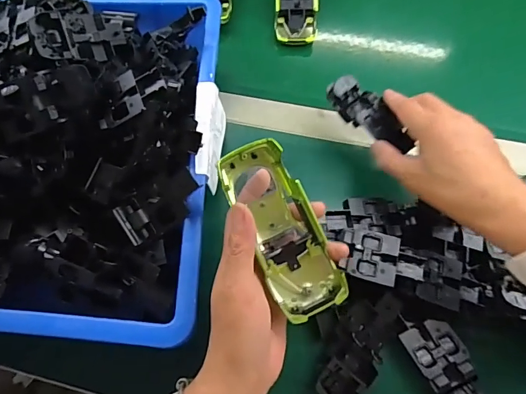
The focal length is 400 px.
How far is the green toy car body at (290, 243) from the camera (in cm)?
30.9
